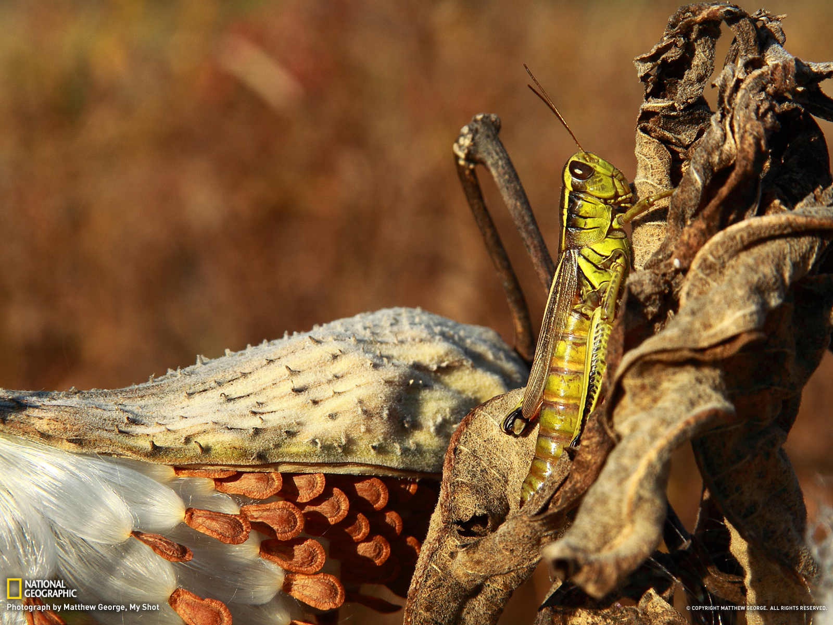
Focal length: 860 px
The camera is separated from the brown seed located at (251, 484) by 9.1 cm.
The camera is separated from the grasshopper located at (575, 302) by 10.0 cm.
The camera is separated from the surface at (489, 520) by 8.9 cm.
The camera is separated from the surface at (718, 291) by 7.3 cm.
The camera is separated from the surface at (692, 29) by 9.1 cm.
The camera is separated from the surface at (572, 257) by 10.2 cm.
